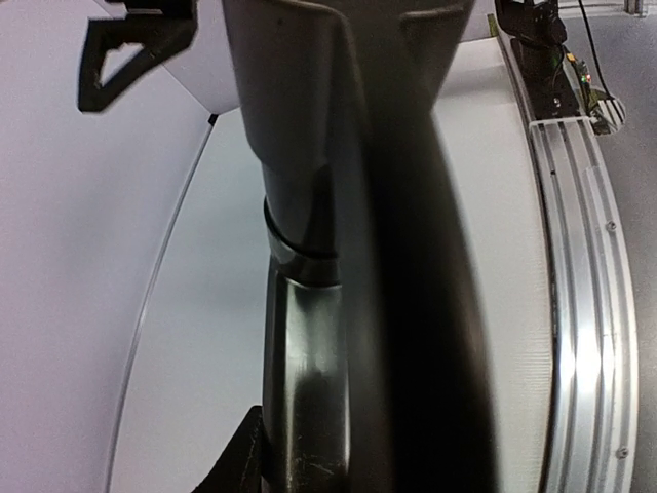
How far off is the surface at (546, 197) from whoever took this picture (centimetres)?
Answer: Maybe 36.3 cm.
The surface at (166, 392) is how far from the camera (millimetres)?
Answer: Roughly 533 mm.
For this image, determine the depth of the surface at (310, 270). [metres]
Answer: Depth: 0.081 m.
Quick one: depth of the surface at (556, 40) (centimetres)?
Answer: It's about 33.1 cm away.
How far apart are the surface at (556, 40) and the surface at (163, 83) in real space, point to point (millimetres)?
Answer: Roughly 854 mm.
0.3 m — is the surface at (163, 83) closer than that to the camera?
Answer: No.
